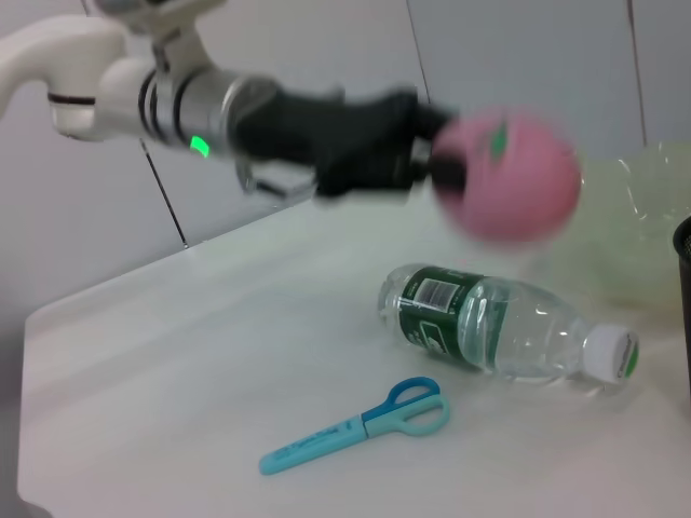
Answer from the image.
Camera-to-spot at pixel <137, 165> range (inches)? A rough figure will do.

33 inches.

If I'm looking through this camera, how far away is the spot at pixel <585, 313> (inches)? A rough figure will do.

19 inches.

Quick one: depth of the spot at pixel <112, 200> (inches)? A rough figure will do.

33 inches.

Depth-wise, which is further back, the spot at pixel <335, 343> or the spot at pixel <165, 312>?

The spot at pixel <165, 312>.

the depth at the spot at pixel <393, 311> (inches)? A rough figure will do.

18 inches.

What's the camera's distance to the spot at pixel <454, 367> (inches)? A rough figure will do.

18 inches.

